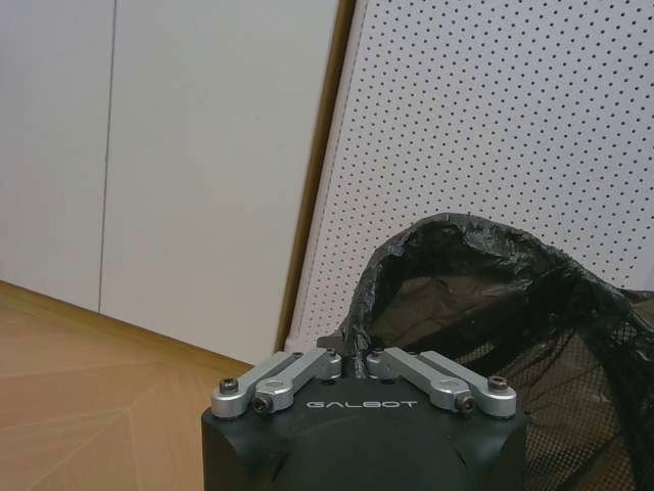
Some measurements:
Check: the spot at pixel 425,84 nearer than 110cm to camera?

Yes

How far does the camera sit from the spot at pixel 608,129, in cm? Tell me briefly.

Depth: 57.2cm.

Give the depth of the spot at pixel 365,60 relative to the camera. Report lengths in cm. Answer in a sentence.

It's roughly 64.0cm from the lens.

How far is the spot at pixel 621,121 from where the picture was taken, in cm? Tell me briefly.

About 56.6cm from the camera.

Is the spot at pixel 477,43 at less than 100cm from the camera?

Yes

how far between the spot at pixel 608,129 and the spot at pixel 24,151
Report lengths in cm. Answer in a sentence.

I get 104.6cm.

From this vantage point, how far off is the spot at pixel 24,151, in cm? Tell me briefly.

Close to 80.2cm.

